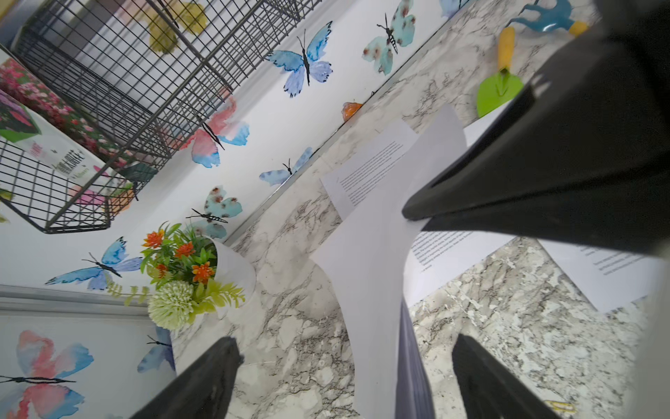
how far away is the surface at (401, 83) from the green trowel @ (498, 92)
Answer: roughly 19.7 centimetres
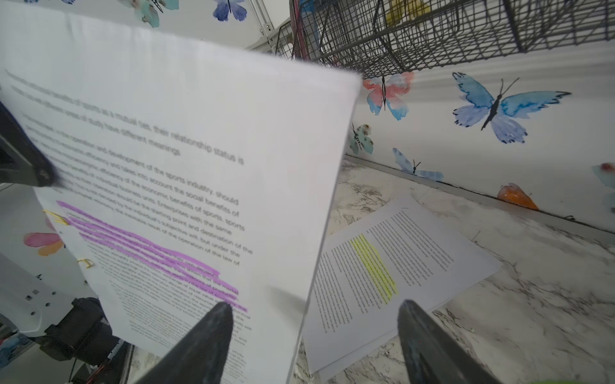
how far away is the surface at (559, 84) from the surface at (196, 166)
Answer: roughly 41.1 centimetres
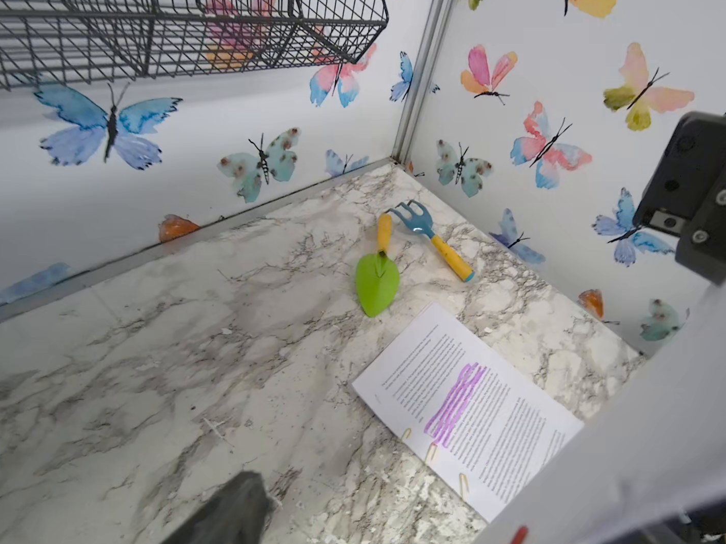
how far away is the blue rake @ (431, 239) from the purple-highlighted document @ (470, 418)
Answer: roughly 31.5 centimetres
